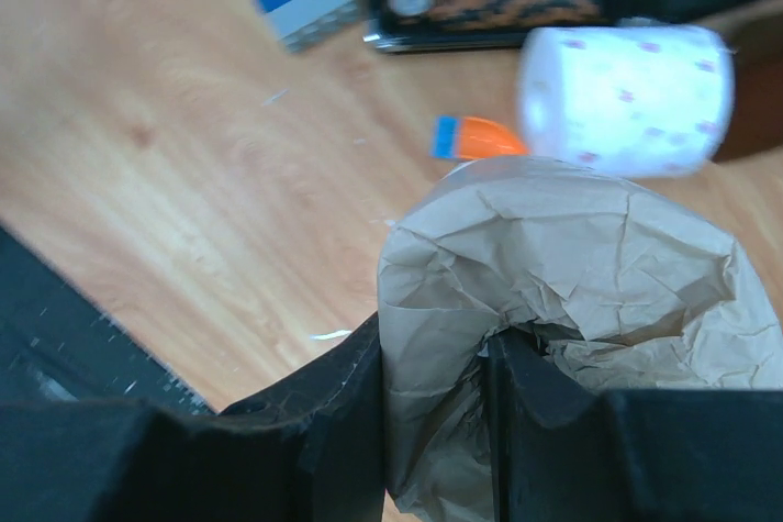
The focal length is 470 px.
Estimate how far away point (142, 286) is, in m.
0.365
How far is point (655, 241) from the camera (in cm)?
11.6
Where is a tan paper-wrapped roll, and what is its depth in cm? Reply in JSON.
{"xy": [538, 242], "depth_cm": 11.1}
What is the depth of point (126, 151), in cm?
35.2
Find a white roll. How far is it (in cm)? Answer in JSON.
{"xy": [625, 88], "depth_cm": 30.2}
